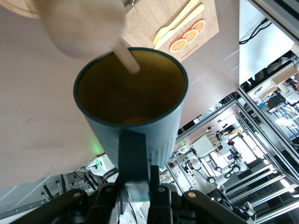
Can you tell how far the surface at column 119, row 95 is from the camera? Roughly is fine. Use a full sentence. The surface at column 119, row 95 is at a depth of 7 inches.
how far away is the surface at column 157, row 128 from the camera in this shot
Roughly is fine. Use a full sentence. The surface at column 157, row 128 sits 5 inches from the camera.
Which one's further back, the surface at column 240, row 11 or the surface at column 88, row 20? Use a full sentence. Between the surface at column 240, row 11 and the surface at column 88, row 20, the more distant from the lens is the surface at column 240, row 11.
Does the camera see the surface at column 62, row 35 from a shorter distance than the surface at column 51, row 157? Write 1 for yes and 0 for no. 1
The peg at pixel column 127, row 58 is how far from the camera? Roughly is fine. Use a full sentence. From where the picture was taken, the peg at pixel column 127, row 58 is about 6 inches away.
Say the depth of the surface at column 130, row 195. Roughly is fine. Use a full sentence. Along the camera's viewing axis, the surface at column 130, row 195 is 5 inches out.
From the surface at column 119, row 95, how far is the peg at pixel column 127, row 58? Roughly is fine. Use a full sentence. The peg at pixel column 127, row 58 lies at a distance from the surface at column 119, row 95 of about 2 inches.
